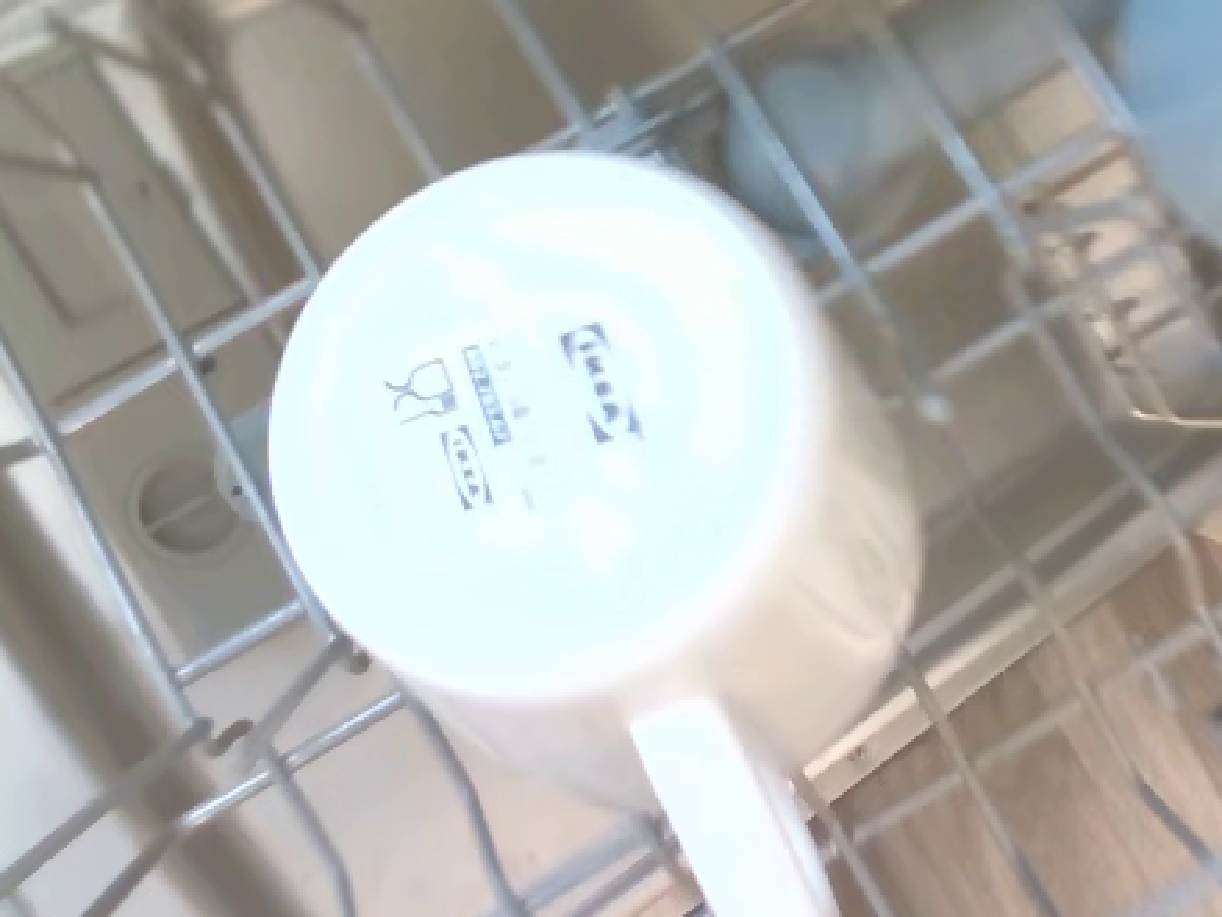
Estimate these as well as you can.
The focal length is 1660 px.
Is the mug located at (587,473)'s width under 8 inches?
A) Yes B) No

A

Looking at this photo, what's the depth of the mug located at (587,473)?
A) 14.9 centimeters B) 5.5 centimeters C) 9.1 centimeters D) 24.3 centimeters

D

